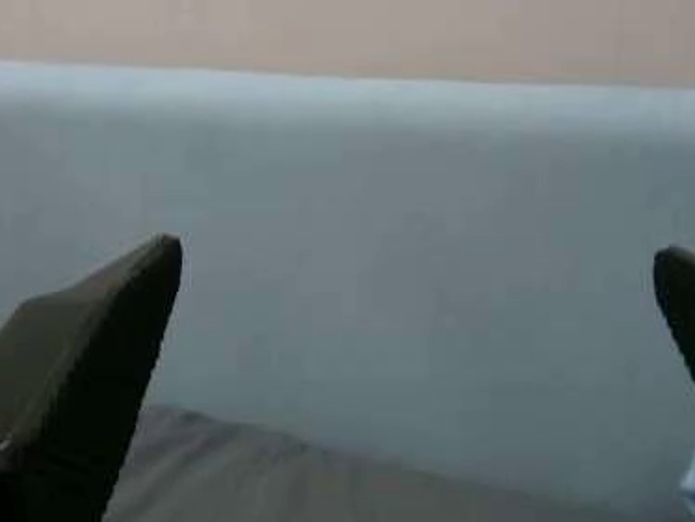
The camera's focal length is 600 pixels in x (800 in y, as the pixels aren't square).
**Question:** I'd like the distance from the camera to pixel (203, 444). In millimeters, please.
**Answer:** ~507 millimeters

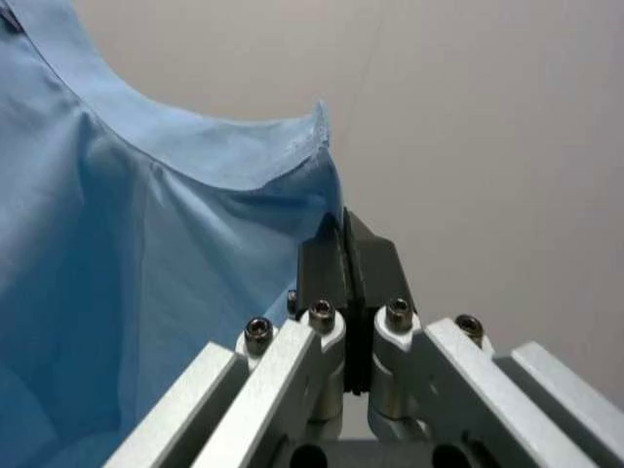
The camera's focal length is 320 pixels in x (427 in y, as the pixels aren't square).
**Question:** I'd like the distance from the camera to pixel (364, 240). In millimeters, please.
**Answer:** ~124 millimeters

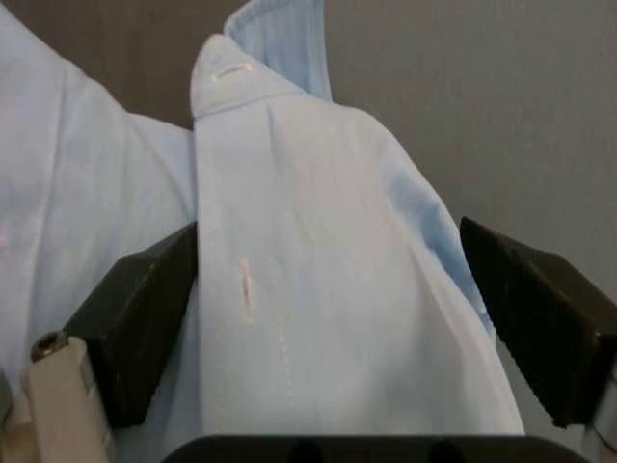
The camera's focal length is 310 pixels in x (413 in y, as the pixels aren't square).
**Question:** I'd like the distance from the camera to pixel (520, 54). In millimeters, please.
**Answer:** ~300 millimeters

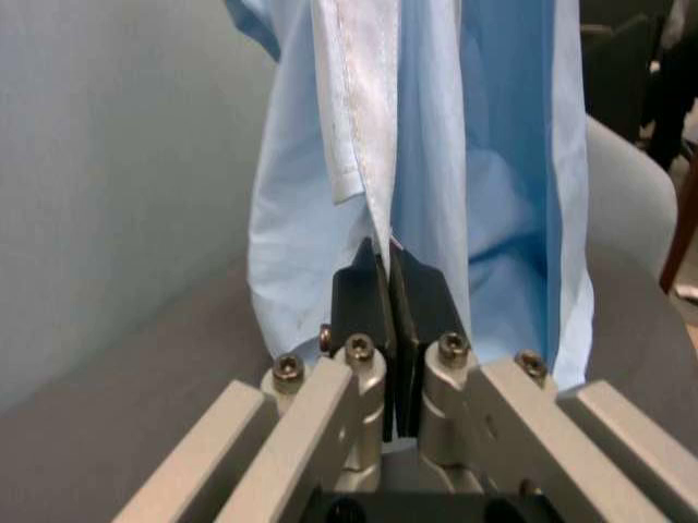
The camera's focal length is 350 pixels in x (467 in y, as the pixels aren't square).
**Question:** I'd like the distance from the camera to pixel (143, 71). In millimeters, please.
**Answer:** ~405 millimeters

